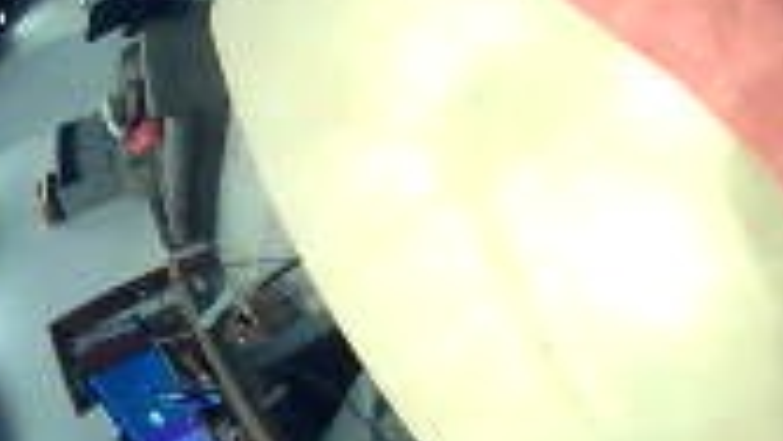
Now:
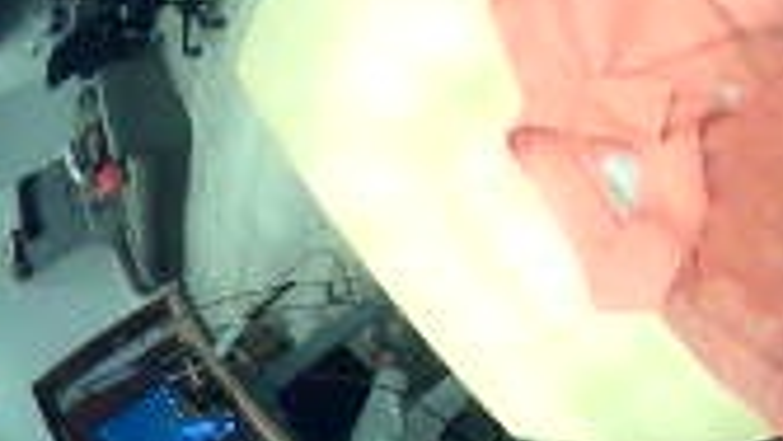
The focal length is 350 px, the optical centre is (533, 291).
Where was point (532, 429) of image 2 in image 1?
out of view
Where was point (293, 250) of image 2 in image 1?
hidden
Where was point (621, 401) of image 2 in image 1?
out of view
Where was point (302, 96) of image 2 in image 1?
[249, 47]
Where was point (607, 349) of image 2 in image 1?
[577, 433]
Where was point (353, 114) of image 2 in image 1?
[284, 64]
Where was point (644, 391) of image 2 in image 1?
out of view
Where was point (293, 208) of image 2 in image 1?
hidden
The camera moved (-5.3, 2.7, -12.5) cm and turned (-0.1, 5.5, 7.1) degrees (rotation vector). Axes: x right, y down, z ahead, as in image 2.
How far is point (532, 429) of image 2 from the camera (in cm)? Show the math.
Same point in image 1: out of view, so can't triangulate
Depth by eye ≈ 42.1 cm
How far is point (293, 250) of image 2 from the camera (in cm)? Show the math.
Same point in image 1: hidden, so can't triangulate
Depth by eye ≈ 170.0 cm
